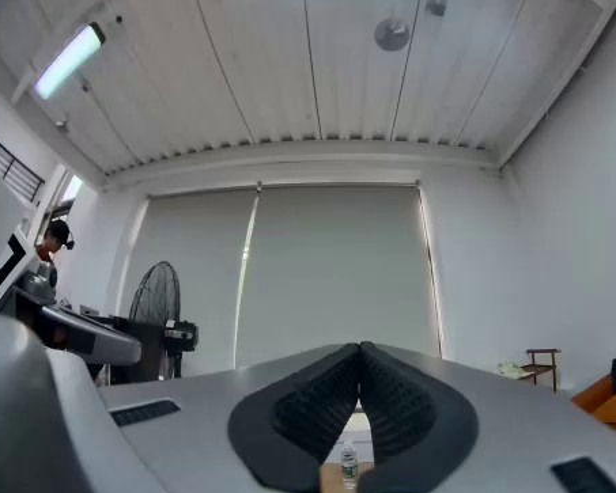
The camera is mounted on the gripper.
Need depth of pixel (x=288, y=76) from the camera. Its depth is about 1686 mm.
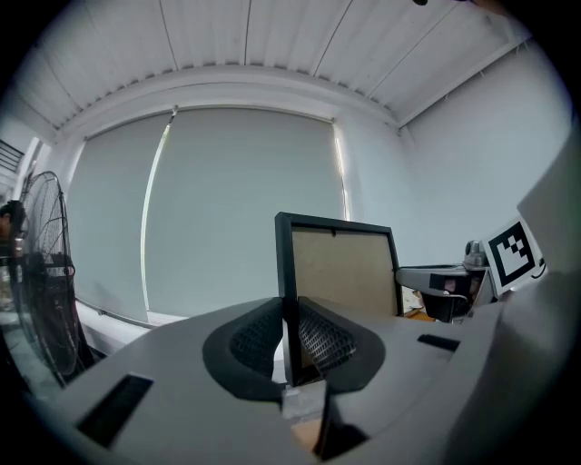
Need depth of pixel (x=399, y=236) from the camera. Its depth is about 1321 mm.
